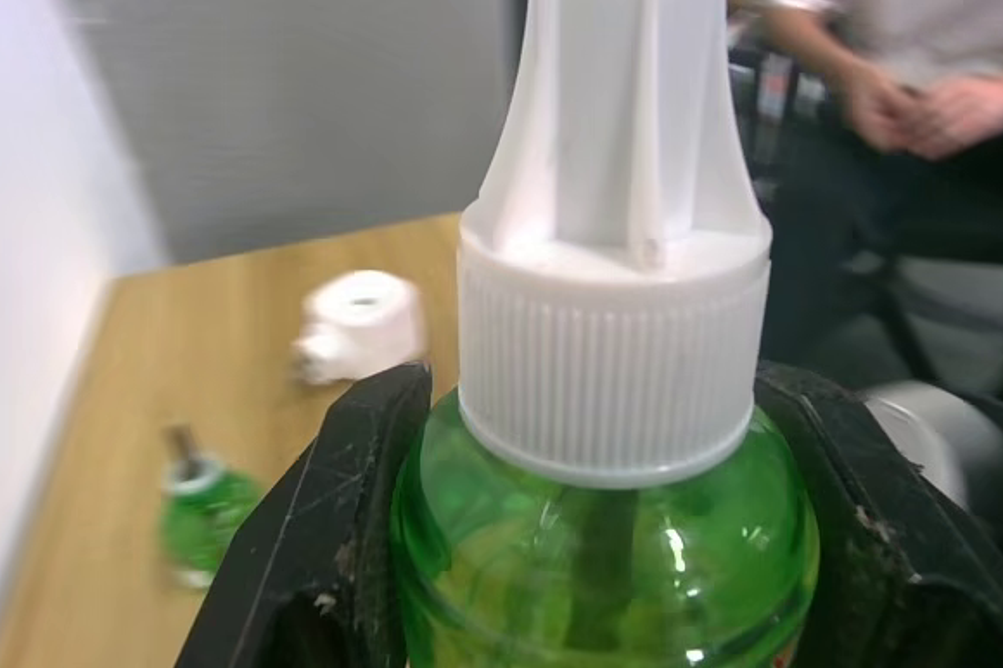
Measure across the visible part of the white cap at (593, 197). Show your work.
Real size: about 2.4 cm
Endpoints: (478, 197), (753, 197)
Apparent size = 753 - 478 = 275 px
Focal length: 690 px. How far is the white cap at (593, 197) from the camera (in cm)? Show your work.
Depth = focal length * real size / apparent size = 690 * 2.4 / 275 = 6.0 cm
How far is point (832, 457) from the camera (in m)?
0.07
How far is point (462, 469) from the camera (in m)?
0.07
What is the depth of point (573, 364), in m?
0.06
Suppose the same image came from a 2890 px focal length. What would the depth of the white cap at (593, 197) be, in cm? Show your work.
Depth = focal length * real size / apparent size = 2890 * 2.4 / 275 = 25.2 cm
